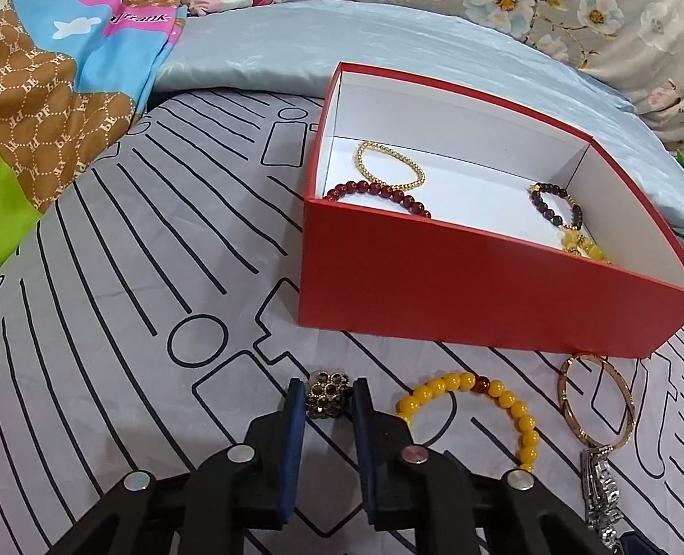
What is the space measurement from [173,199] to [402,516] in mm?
199

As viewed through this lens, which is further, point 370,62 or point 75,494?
point 370,62

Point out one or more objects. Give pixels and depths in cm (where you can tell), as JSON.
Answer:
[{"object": "gold chain bracelet", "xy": [392, 161]}, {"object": "small bronze cluster ring", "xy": [327, 393]}, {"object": "floral cover", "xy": [608, 1]}, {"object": "red box", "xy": [468, 282], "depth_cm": 11.6}, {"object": "dark red bead bracelet", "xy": [379, 191]}, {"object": "blue satin sheet", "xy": [271, 46], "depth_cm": 33.7}]

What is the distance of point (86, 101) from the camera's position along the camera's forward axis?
0.249 metres

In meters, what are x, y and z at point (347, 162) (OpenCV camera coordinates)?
(0.004, -0.082, 0.236)

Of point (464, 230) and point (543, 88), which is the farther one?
point (543, 88)

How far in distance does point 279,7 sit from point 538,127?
755mm

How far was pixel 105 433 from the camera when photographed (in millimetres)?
100

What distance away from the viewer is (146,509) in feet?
0.173

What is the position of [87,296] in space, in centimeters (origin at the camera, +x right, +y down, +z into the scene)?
(-12.5, 0.7, 13.6)

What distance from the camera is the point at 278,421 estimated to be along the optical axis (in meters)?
0.092

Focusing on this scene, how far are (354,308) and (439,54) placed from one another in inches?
19.67

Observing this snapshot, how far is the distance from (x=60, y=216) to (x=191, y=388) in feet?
0.521

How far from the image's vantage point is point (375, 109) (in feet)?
0.792

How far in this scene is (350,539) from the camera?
0.093m

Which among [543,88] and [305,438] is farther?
[543,88]

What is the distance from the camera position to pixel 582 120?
0.397 m

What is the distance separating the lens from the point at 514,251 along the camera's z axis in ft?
0.335
